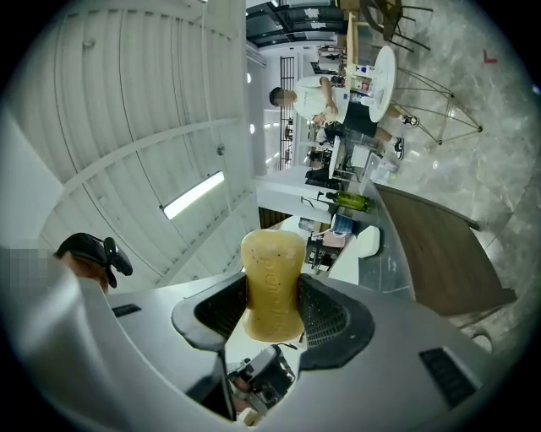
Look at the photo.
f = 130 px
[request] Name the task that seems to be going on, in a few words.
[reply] Picking up or moving an object with a gripper
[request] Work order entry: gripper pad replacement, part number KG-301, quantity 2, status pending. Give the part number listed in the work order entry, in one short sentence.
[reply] The part number listed is KG-301.
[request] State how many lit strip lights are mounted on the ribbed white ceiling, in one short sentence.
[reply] There is one lit strip light on the ceiling.
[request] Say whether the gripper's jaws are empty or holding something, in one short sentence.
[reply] The gripper's jaws are holding something.
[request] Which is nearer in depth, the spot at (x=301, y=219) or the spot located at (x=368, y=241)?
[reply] spot located at (x=368, y=241)
